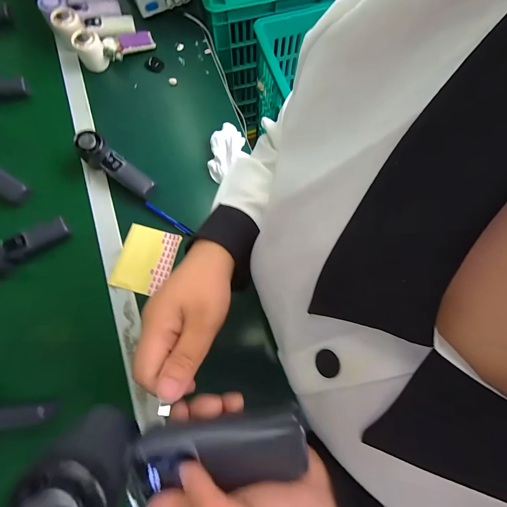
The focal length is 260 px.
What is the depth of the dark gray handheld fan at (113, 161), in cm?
50.5
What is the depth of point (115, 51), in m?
0.550
